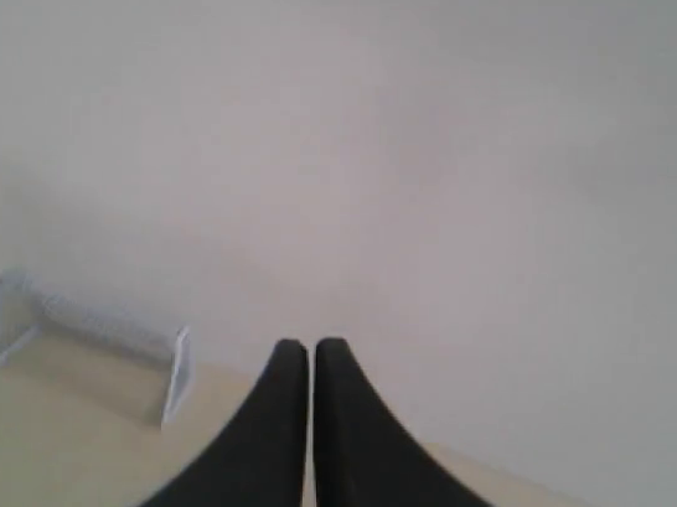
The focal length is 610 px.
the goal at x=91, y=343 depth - 27.9 in
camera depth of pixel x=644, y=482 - 27.2 in
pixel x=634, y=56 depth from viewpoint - 19.2 in
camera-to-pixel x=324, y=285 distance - 26.1 in
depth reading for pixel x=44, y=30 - 23.1 in
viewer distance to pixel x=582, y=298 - 23.8 in
